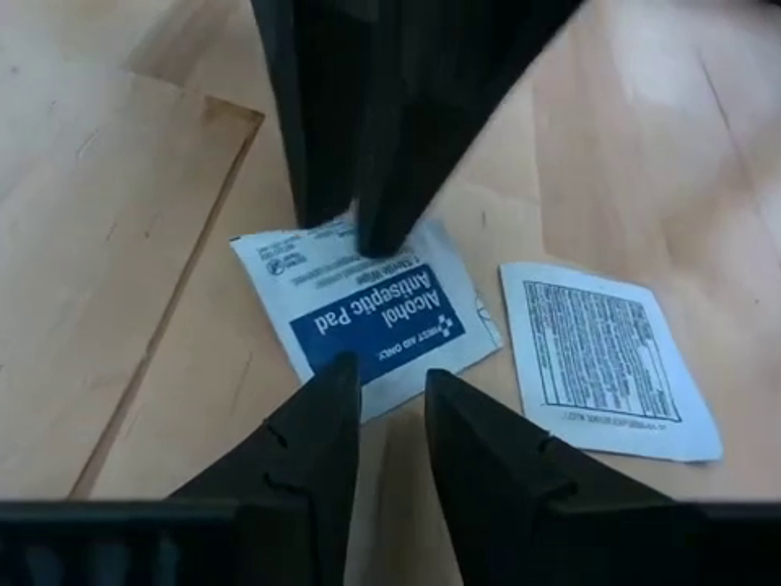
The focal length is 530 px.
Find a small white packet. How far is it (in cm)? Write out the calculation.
Pixel: (392, 310)
Opposite edges: (332, 224), (418, 393)
Span in pixels = sqrt((418 - 332)^2 + (393 - 224)^2) = 190 px
Actual span ≈ 4.4 cm
Depth = focal length * actual span / span in pixels = 530 * 4.4 / 190 = 12.3 cm
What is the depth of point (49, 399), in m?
0.09
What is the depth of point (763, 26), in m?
0.25
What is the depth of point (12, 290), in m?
0.10
